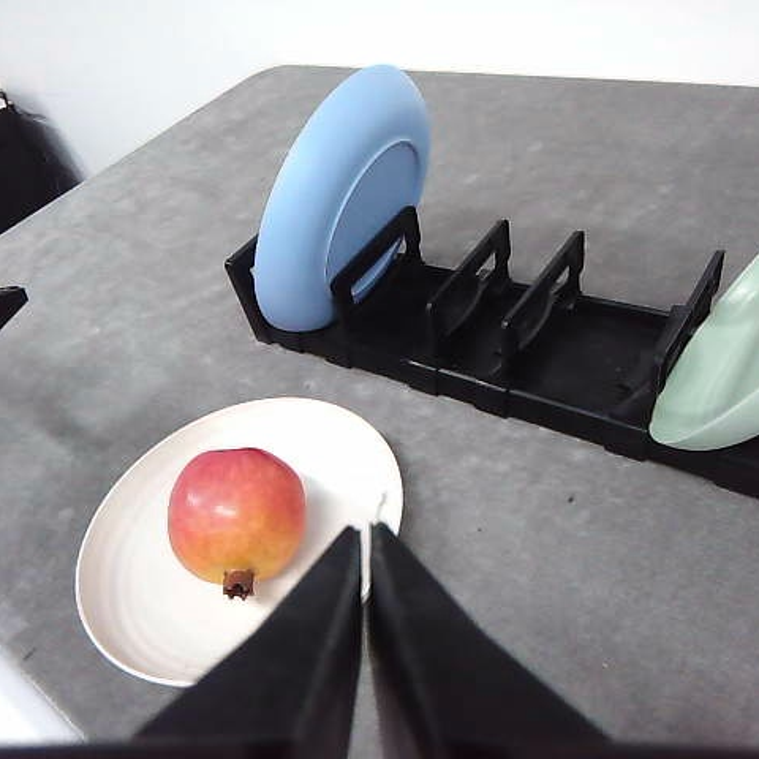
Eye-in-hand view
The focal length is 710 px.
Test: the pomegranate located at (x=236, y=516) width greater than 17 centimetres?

no

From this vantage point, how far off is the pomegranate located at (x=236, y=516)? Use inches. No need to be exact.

roughly 15 inches

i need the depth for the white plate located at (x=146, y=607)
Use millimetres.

roughly 414 millimetres

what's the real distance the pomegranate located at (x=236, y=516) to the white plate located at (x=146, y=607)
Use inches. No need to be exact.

roughly 4 inches

